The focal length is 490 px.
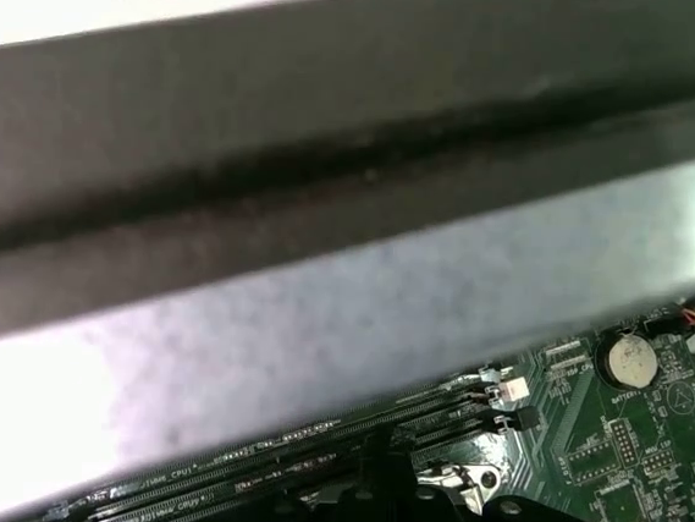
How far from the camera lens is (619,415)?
179mm

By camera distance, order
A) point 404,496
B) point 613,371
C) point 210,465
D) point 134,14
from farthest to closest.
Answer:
point 134,14
point 613,371
point 210,465
point 404,496

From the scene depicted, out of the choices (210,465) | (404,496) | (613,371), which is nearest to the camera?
(404,496)

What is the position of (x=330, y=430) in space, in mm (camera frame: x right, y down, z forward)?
(-6, 58, 163)

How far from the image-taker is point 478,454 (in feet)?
0.553

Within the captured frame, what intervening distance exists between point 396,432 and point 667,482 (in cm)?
10.7

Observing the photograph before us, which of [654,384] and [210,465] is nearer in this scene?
[210,465]

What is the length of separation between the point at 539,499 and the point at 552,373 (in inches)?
1.77

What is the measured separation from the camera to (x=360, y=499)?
0.317ft

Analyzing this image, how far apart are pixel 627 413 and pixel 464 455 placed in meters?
0.067

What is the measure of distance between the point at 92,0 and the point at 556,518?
24.8 cm

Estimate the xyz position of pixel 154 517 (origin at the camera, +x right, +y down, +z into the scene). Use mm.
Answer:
(-61, 81, 150)

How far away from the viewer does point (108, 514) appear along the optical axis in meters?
0.148

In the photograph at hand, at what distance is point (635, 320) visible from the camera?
0.190m

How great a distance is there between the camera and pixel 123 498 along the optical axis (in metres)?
0.150

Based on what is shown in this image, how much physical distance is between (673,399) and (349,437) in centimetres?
12.8

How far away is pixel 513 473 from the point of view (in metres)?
0.169

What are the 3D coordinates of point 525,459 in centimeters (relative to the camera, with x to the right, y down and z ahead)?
(6.4, 7.1, 17.1)

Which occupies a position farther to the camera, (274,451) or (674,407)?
(674,407)

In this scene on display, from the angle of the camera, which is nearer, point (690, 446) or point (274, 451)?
point (274, 451)

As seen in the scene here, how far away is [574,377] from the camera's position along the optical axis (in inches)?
7.09

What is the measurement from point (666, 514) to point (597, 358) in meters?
0.061

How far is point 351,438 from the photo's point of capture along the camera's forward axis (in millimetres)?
164
